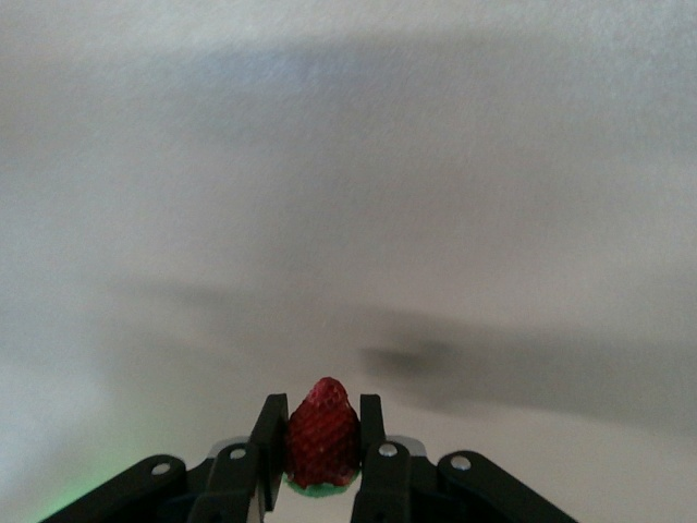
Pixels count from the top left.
Input: Kindly provide the distance between pixel (184,48) and pixel (420,21).
A: 9 cm
B: 17 cm
Output: A
Input: How far do you reckon the red strawberry at (322,441) is from pixel (373,342)?
A: 9 cm
B: 5 cm
C: 3 cm
Output: B
Input: quick check: pixel (612,303) or pixel (373,342) closer to cam?
A: pixel (612,303)
B: pixel (373,342)
Output: A
Input: Say the depth of pixel (454,467).
A: 6 cm
B: 11 cm
C: 1 cm
D: 3 cm
Output: B
Input: Depth reading at pixel (636,294)?
A: 14 cm
B: 10 cm
Output: A
Input: What's the distance from my viewpoint to the red strawberry at (322,441)?
A: 14 cm
B: 7 cm
Output: A
